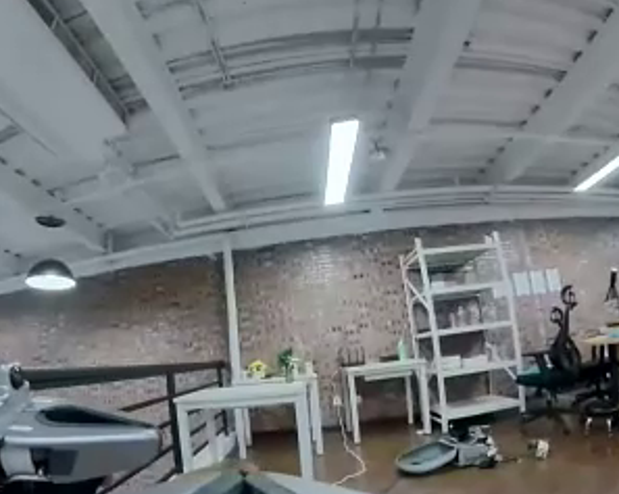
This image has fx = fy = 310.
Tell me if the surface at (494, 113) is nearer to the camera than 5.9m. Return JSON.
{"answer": true}

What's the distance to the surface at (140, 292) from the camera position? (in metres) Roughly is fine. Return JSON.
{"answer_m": 3.8}

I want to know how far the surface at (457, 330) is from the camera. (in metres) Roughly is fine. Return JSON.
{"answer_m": 3.1}

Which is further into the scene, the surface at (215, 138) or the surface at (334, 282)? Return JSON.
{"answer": "surface at (334, 282)"}

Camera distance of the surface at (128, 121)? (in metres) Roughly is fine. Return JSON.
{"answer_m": 2.3}

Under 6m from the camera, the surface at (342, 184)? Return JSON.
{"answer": true}

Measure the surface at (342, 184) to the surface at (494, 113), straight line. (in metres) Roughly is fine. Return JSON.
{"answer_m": 1.8}

